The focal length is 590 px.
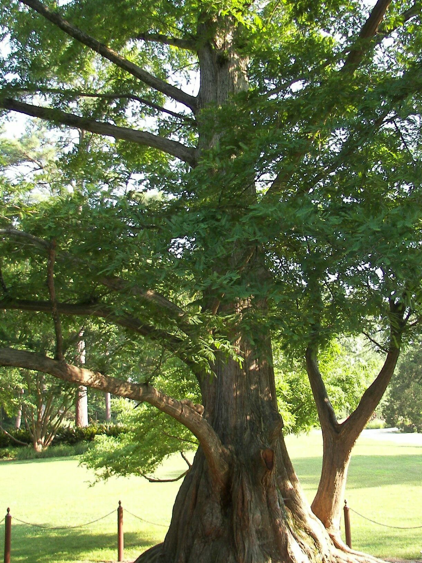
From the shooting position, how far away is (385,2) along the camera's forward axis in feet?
21.2

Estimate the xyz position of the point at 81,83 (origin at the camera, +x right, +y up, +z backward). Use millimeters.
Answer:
(-2518, 3846, -11611)

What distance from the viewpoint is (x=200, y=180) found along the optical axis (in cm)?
518

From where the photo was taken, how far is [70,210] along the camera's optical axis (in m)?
4.74

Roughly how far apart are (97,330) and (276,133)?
10.1ft

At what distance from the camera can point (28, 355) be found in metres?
4.66

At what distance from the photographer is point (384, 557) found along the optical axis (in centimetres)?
1058

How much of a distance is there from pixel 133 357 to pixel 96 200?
1.74m

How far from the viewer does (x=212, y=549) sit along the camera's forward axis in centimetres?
606

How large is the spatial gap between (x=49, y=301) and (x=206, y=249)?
7.00 feet

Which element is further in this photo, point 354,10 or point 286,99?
point 354,10

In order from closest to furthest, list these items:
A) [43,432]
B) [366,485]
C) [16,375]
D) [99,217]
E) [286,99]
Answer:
1. [99,217]
2. [286,99]
3. [366,485]
4. [16,375]
5. [43,432]

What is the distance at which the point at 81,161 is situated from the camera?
892 centimetres

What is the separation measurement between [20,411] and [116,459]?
97.3ft

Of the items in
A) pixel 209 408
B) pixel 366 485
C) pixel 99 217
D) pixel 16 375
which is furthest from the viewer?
pixel 16 375

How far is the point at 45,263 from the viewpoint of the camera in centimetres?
567

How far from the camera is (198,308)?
5.04 metres

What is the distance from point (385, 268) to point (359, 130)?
5.71 ft

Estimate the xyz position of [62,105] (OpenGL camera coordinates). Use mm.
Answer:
(-2006, 2372, -8073)

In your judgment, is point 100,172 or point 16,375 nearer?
point 100,172

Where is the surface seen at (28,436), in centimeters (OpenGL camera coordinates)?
(-1088, -927, -3584)

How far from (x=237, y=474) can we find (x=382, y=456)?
25.6 metres

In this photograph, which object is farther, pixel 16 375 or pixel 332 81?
pixel 16 375
